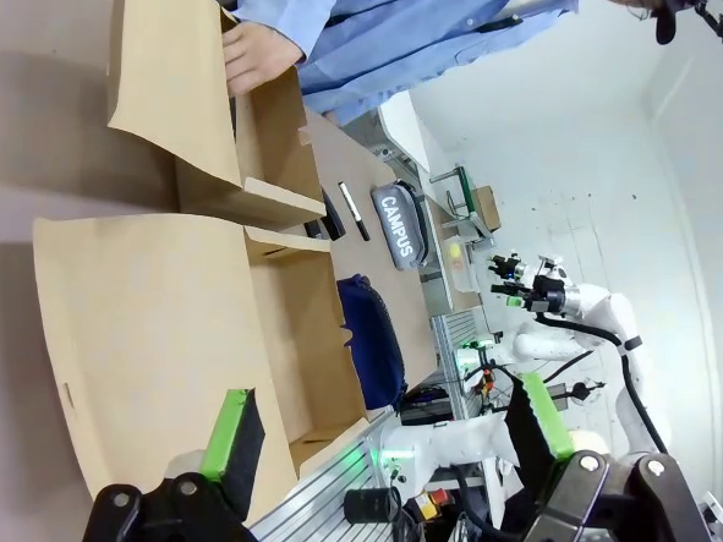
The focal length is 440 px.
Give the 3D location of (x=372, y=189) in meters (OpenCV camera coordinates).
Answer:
(0.026, -0.196, 1.052)

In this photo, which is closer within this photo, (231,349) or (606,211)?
(231,349)

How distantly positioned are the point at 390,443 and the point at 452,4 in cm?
95.7

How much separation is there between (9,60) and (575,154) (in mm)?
3508

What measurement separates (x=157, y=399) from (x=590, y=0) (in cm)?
260.1

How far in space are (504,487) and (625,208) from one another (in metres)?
2.227

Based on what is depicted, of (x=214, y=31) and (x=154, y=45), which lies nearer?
(x=154, y=45)

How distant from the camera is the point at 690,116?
7.800 ft

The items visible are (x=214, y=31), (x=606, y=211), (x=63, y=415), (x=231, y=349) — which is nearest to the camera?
(x=63, y=415)

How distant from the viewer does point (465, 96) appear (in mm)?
2764

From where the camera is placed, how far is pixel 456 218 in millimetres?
2489

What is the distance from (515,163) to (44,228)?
11.289 ft

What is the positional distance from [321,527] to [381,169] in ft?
2.830

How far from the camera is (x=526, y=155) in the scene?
10.601ft

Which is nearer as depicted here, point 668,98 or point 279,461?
point 279,461

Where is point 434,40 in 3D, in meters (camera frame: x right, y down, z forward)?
(0.131, -0.413, 0.717)

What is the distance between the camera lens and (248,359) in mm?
358

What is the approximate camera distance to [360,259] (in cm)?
86.7

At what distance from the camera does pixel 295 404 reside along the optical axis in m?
0.549

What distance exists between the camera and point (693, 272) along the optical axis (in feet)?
8.723

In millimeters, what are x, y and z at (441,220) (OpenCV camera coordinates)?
(400, -253, 2204)

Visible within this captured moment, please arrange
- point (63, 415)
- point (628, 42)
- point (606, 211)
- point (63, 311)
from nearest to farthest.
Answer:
point (63, 311)
point (63, 415)
point (628, 42)
point (606, 211)

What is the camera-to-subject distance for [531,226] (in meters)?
3.210
